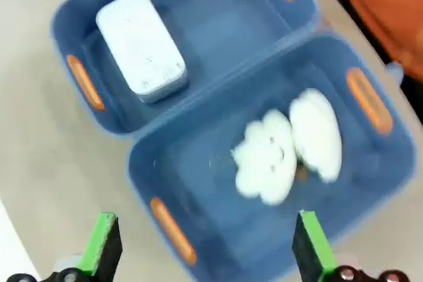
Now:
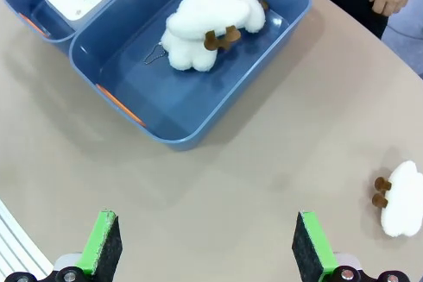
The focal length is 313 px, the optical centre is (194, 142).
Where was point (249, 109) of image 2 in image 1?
hidden
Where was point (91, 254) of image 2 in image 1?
on the gripper
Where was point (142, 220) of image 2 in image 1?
out of view
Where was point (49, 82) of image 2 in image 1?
[93, 143]
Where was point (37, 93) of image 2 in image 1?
[77, 152]
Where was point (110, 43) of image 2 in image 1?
[176, 134]
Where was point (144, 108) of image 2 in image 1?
[196, 219]
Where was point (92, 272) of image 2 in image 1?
on the gripper
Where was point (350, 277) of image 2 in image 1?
on the gripper
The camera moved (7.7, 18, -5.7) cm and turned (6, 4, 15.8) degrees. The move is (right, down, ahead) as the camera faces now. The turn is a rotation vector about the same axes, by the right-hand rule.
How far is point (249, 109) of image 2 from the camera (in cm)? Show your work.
In image 1: hidden, so can't triangulate
Estimated depth ≈ 42.4 cm
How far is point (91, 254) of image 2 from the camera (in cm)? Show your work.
In image 1: it moves with the camera, so can't triangulate
Estimated depth ≈ 10.3 cm
